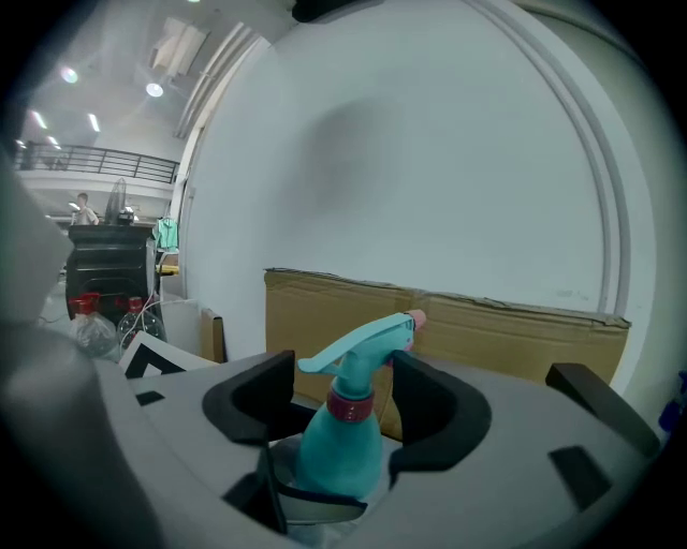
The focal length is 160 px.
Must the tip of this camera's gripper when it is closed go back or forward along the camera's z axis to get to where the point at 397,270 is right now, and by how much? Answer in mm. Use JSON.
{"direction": "forward", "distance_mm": 99}

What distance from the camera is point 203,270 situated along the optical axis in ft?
2.278

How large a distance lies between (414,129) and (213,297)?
86.7 cm

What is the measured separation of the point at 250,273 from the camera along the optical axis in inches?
15.76

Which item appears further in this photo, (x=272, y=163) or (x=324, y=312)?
(x=272, y=163)

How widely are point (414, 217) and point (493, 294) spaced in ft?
0.438

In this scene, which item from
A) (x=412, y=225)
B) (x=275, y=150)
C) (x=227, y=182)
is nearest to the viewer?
(x=412, y=225)

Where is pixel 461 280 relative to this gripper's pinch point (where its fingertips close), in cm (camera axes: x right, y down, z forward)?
(14.6, -4.3, 5.9)

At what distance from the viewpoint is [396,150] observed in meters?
0.198

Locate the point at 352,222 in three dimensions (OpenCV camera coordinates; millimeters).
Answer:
(15, -75, 239)

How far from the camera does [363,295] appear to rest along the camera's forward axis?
8.64 inches

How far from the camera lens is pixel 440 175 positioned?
171 millimetres

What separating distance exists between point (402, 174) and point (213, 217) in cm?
79.3

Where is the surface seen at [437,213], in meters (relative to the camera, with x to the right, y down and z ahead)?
(0.117, -0.072, 0.177)

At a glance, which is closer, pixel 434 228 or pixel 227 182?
pixel 434 228

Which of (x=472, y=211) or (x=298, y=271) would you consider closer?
(x=472, y=211)

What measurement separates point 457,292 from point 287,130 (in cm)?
50.1

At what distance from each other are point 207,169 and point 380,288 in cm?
128.0

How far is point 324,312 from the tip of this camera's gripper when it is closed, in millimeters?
149

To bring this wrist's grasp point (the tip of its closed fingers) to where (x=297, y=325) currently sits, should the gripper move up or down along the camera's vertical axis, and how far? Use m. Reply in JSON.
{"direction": "down", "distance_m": 0.047}

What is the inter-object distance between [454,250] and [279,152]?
43.0 cm

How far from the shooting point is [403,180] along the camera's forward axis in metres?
0.197

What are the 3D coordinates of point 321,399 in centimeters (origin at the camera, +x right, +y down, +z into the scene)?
(-4.0, 23.9, 25.7)

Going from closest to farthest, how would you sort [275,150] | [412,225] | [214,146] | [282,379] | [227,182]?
[282,379], [412,225], [275,150], [227,182], [214,146]

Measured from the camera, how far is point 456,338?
155 mm

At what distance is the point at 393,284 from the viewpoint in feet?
0.679

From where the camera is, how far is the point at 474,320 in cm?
14.5
